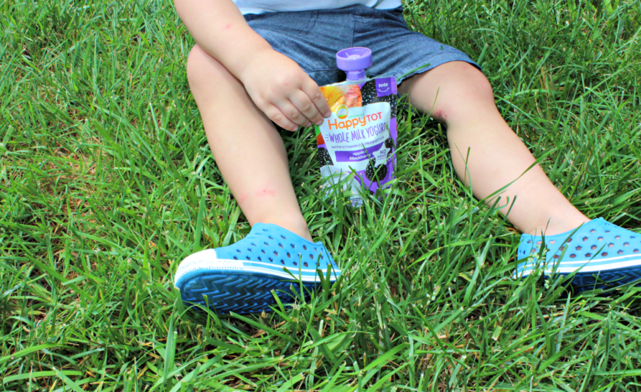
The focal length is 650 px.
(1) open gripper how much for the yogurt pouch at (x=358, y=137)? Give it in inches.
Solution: 3.2 inches.
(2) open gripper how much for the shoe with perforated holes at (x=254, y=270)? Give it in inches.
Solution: 2.9 inches.
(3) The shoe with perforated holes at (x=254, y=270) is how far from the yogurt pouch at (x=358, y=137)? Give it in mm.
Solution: 189 millimeters.
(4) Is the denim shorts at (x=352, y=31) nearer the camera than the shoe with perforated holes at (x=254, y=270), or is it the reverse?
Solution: The shoe with perforated holes.
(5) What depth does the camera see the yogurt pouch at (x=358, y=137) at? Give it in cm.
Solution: 66.7 centimeters.
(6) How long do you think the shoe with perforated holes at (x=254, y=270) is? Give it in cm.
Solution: 13.9 centimeters.
